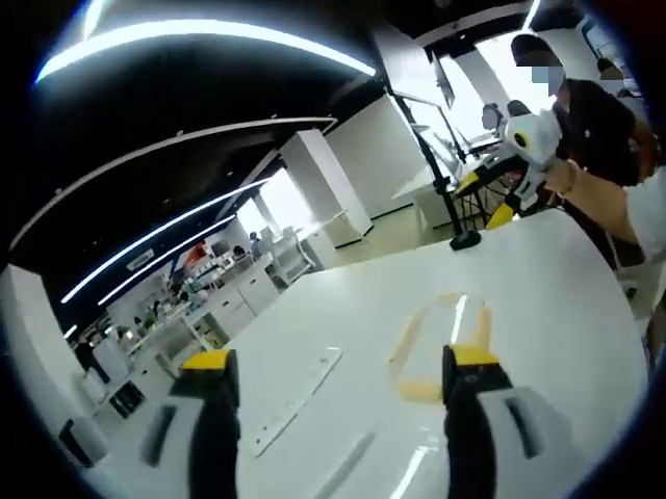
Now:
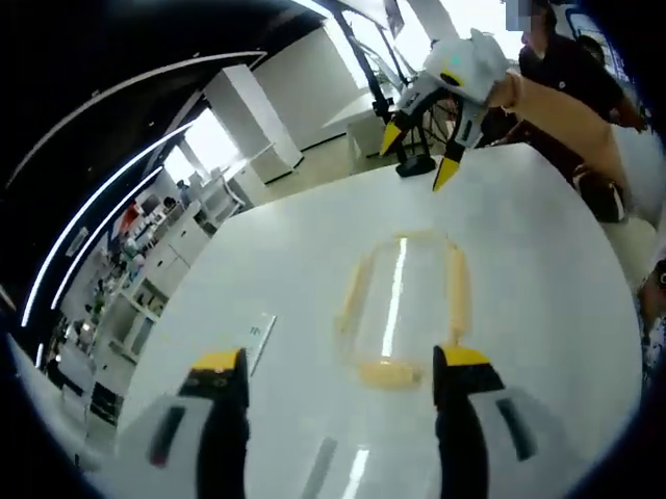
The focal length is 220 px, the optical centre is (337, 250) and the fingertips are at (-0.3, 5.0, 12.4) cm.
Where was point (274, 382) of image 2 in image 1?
[332, 397]
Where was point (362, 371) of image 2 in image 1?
[404, 389]
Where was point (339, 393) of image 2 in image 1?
[385, 404]
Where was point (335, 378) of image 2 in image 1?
[383, 394]
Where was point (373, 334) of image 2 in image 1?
[416, 363]
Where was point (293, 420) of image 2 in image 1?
[343, 422]
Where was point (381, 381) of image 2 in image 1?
[418, 395]
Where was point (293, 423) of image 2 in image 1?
[342, 424]
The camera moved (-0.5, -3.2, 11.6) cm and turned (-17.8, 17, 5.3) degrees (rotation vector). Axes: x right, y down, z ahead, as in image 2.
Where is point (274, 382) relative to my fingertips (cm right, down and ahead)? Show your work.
Same point in image 1: (332, 397)
Lens distortion: too large to triangulate
Depth by eye ≈ 25.7 cm
Right of the camera ≈ -8.9 cm
Down from the camera ≈ 18.4 cm
Offset = (right, down, depth) - fingertips = (-8.9, 18.4, 25.7) - (-0.3, 5.0, 12.4) = (-8.6, 13.4, 13.3) cm
Is that point where the fingertips would close? no
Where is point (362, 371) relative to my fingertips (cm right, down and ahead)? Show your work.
Same point in image 1: (404, 389)
Lens distortion: too large to triangulate
Depth by eye ≈ 22.4 cm
Right of the camera ≈ 2.9 cm
Down from the camera ≈ 14.0 cm
Offset = (right, down, depth) - fingertips = (2.9, 14.0, 22.4) - (-0.3, 5.0, 12.4) = (3.2, 9.0, 10.0) cm
Is that point where the fingertips would close? no
